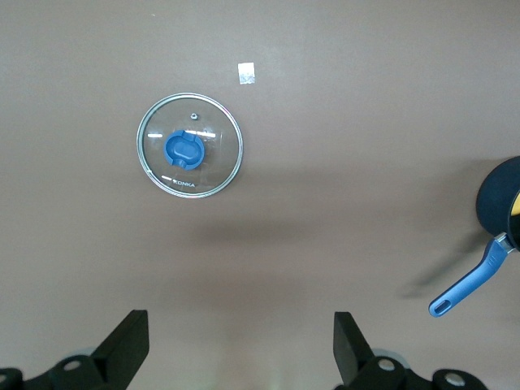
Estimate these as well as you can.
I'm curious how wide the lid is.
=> Approx. 171 millimetres
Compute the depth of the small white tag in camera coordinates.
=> Approx. 496 millimetres
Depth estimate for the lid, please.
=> Approx. 471 millimetres
